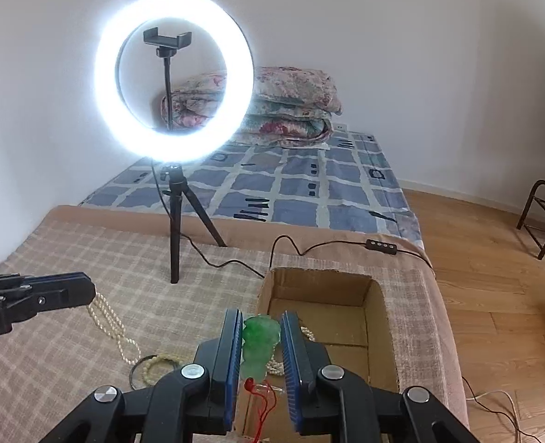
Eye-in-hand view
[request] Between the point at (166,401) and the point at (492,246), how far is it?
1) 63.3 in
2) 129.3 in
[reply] 1
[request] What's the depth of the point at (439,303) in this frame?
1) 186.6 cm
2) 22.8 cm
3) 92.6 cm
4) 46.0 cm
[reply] 4
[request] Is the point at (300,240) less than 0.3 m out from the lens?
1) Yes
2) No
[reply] 2
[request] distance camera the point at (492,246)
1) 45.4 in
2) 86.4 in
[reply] 1
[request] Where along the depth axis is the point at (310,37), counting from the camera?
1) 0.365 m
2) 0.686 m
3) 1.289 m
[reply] 3
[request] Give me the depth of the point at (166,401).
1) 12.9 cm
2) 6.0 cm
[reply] 2
